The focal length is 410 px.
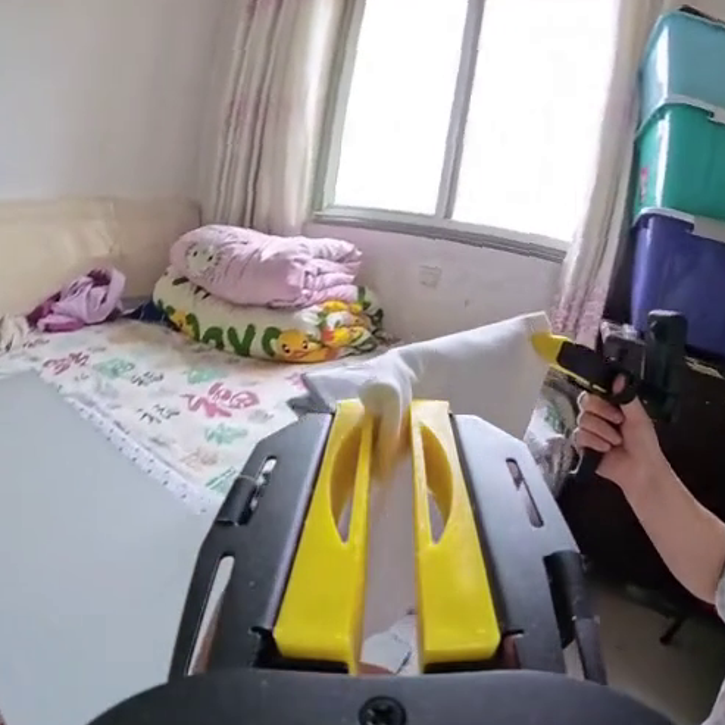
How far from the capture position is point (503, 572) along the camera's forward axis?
67 millimetres

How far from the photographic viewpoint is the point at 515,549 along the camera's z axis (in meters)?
0.07

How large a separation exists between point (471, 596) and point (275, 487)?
0.05 m

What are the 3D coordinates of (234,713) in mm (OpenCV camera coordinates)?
(-19, 47, 42)

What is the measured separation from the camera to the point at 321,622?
0.201 ft

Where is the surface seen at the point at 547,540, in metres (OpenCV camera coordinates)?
(0.037, 0.035, 0.072)

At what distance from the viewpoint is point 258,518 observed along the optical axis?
8.1cm

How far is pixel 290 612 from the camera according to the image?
63mm

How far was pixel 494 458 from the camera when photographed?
0.308 feet

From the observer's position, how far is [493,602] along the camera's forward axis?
6.2cm

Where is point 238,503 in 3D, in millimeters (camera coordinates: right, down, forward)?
(-27, 30, 84)

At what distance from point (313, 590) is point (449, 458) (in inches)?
1.76

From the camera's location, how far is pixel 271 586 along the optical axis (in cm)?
6.7

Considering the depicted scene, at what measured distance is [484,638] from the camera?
0.185ft
